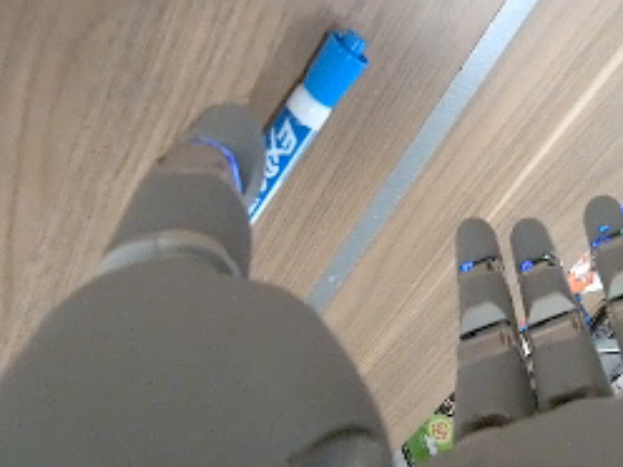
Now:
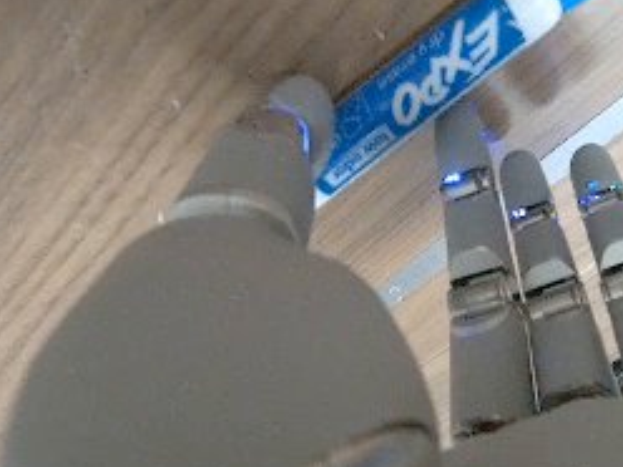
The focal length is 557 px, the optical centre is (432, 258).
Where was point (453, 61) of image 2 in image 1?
[277, 148]
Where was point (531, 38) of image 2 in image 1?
[318, 124]
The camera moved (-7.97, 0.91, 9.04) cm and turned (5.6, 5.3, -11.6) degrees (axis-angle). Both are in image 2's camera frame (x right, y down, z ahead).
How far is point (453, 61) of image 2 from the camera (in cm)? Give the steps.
In image 1: (277, 148)
Lens distortion: small, but non-square pixels can throw off triangulation
Depth: about 12.9 cm
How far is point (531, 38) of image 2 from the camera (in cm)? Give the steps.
In image 1: (318, 124)
Lens distortion: small, but non-square pixels can throw off triangulation
Depth: about 12.9 cm
